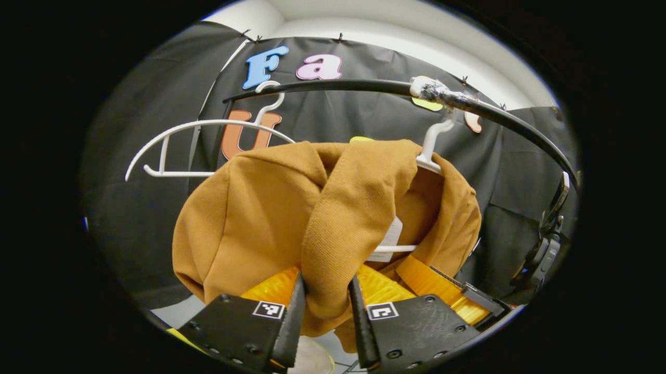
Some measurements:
How far from the black rail at column 364, row 86 is the brown garment at column 322, row 207? 136 millimeters
Tell me: the brown garment at column 322, row 207 or the surface at column 216, row 155, which is nearer the camera? the brown garment at column 322, row 207
Which object lies further away from the lens, the black rail at column 364, row 86 or the surface at column 254, row 153? the black rail at column 364, row 86
Okay, the surface at column 376, row 191 versus the surface at column 436, row 247: which one's closer to the camera? the surface at column 376, row 191
How far apart are the surface at column 436, row 247 and the surface at column 216, row 155 in real space, point to point? 434 millimeters
Which is the far one, the surface at column 373, row 225 or the surface at column 391, row 118? the surface at column 391, row 118
